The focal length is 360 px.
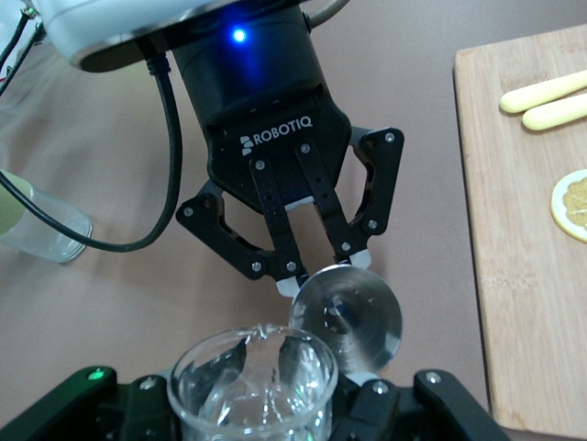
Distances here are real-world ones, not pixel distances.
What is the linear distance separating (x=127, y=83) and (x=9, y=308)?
1.227ft

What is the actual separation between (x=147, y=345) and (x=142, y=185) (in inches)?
8.17

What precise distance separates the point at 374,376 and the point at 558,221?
0.189 metres

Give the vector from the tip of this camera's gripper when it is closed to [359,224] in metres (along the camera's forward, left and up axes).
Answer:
(0.026, -0.045, 0.058)

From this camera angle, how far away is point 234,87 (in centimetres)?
16.4

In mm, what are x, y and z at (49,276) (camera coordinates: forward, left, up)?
(445, 311, -68)

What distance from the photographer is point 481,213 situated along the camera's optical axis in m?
0.279

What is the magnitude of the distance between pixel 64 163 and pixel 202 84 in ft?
1.599

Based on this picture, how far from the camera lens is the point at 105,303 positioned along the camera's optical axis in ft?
1.296

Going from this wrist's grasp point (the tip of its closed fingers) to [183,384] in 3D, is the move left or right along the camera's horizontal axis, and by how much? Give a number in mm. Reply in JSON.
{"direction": "left", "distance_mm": 23}

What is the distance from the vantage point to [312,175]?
0.182 m

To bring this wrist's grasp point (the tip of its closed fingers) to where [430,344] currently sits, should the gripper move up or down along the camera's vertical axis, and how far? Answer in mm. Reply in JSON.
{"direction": "down", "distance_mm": 33}

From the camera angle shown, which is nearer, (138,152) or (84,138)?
(138,152)

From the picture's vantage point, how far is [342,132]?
18.3 cm

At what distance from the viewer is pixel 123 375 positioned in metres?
0.348

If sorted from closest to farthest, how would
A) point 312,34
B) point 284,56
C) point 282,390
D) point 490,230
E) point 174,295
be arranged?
1. point 282,390
2. point 284,56
3. point 490,230
4. point 174,295
5. point 312,34

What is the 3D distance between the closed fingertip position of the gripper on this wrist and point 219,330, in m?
0.185

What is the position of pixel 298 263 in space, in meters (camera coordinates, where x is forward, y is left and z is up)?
(0.187, -0.001, -0.022)

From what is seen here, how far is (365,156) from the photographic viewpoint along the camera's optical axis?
0.192m

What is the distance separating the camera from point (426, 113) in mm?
358

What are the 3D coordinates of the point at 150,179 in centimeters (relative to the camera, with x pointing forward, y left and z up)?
(45.8, 18.8, 5.5)

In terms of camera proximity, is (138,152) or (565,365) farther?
(138,152)

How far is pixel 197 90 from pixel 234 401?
0.138m

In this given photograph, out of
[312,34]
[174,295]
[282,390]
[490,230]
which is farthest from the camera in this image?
[312,34]

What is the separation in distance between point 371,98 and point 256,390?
35.0 centimetres

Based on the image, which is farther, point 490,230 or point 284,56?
point 490,230

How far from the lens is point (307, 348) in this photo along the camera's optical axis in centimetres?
12.5
